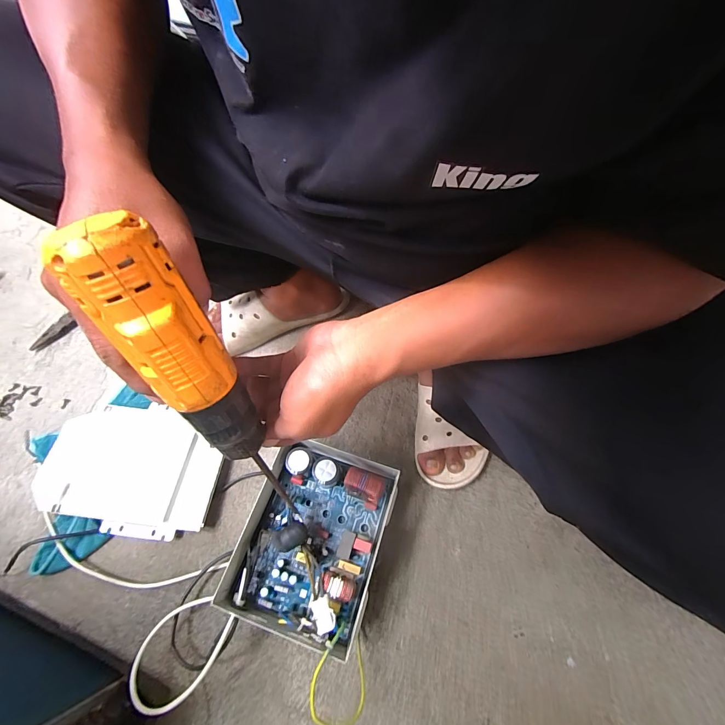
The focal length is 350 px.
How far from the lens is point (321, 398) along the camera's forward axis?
24.4 centimetres

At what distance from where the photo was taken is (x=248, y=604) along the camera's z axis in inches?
15.84

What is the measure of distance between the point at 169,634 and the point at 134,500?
0.17 m

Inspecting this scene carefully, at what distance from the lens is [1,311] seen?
756 mm

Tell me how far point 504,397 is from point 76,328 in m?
0.71

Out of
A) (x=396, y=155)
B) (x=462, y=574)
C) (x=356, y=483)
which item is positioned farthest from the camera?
(x=462, y=574)

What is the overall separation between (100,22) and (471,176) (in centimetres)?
29.3

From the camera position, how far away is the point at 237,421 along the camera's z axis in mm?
247

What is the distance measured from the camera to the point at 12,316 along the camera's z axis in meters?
0.75

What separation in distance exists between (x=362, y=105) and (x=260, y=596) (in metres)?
0.48

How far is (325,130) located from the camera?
219 millimetres

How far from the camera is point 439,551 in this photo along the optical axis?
0.48 meters

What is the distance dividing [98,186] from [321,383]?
0.585 ft

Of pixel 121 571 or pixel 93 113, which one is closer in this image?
pixel 93 113

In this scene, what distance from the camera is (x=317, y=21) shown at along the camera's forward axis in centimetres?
17.7

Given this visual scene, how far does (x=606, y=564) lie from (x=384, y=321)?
0.49m

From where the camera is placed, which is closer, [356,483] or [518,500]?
[356,483]

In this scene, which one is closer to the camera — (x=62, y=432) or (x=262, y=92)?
(x=262, y=92)

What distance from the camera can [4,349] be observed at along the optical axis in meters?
0.72

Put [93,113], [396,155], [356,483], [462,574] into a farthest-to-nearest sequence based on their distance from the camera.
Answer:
[462,574] → [356,483] → [93,113] → [396,155]

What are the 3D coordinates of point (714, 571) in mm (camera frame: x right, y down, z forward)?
(230, 137, 229)

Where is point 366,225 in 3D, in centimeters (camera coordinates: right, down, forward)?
(0.3, -9.3, 23.7)

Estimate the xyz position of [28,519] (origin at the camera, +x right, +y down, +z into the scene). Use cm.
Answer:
(-47.1, 22.2, 49.4)
